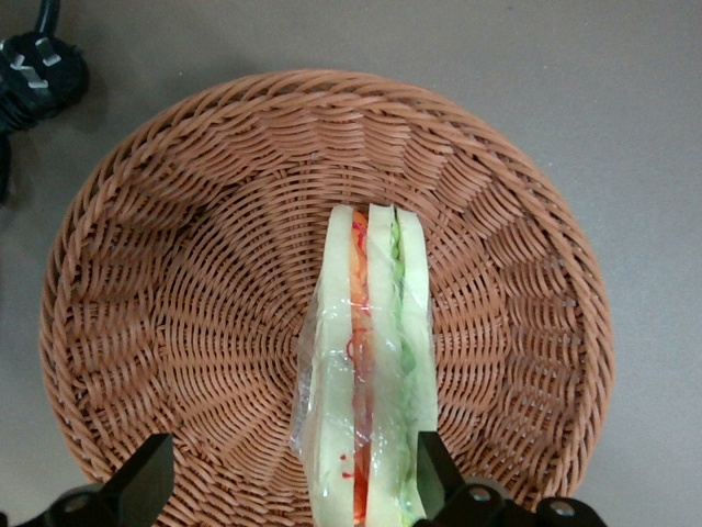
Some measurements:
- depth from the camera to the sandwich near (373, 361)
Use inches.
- 6.8 inches
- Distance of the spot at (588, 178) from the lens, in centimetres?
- 23.7 centimetres
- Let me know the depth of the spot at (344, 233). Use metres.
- 0.209 metres
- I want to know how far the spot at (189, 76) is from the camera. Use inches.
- 9.5 inches
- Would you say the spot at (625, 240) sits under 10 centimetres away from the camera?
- No
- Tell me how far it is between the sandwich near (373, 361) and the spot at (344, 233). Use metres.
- 0.067 metres
